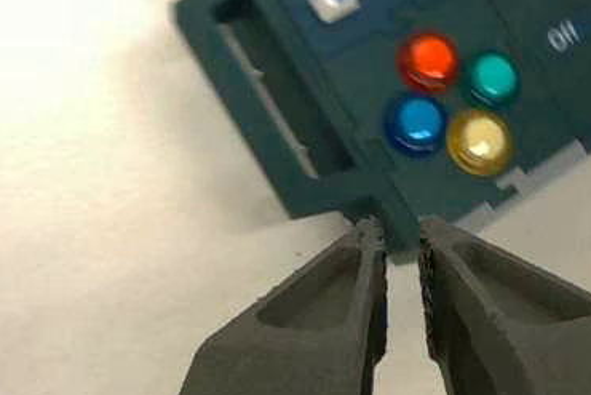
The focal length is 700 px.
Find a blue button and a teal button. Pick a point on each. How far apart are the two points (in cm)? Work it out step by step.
Blue button: pixel (414, 119), depth ≈ 33.0 cm
Teal button: pixel (494, 82), depth ≈ 34.4 cm
Gap in the image plane ≈ 4.5 cm
Depth gap = 34.4 - 33.0 = 1.4 cm
Distance = √(gap in the image plane² + depth gap²) = √(4.5² + 1.4²) = 4.7 cm
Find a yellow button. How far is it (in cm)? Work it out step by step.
Pixel: (476, 138)
Edge pixels: (479, 111), (479, 175)
Size in pixels = 175 - 111 = 64 px
Physical size ≈ 3.1 cm
Distance = focal length · physical size / size in pixels = 700 · 3.1 / 64 = 33.9 cm
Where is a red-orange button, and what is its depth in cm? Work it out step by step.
Pixel: (428, 59)
Edge pixels: (398, 62), (456, 62)
Size in pixels = 456 - 398 = 58 px
Physical size ≈ 2.8 cm
Distance = focal length · physical size / size in pixels = 700 · 2.8 / 58 = 33.8 cm
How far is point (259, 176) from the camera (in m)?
0.402
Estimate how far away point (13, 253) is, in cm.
36.4
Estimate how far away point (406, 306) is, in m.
0.401
